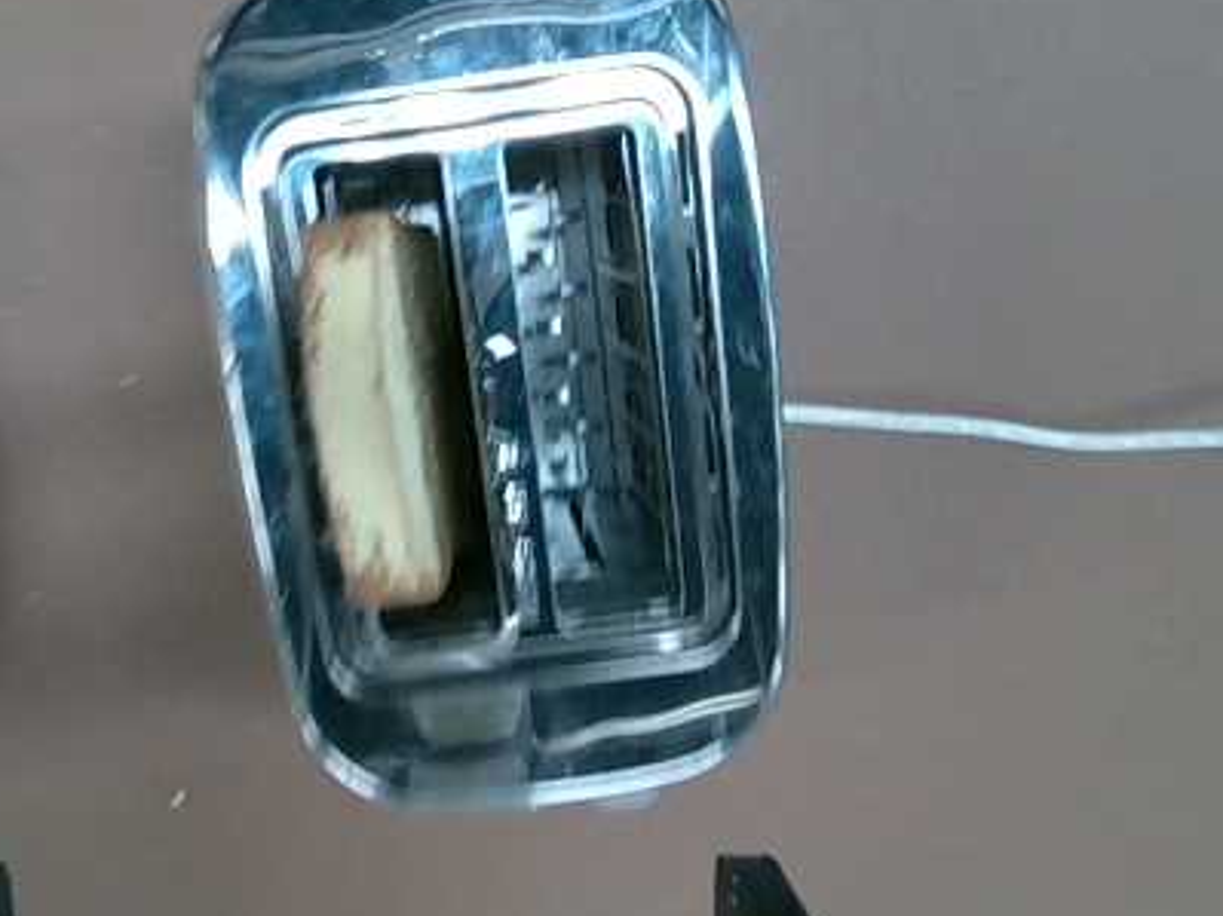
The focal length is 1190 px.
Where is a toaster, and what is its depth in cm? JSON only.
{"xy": [491, 81], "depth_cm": 31.1}
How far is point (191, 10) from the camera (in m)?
0.48
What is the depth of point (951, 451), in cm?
51.7
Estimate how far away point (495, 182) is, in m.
0.32
